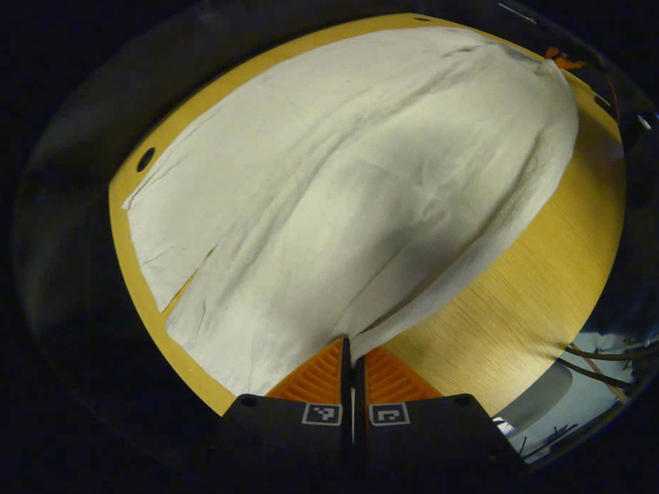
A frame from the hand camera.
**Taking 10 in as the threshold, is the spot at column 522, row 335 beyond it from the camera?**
no

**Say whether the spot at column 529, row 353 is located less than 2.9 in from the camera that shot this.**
no

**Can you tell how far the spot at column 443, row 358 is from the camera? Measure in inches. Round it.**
5 in

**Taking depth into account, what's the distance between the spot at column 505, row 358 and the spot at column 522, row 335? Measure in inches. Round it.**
1 in

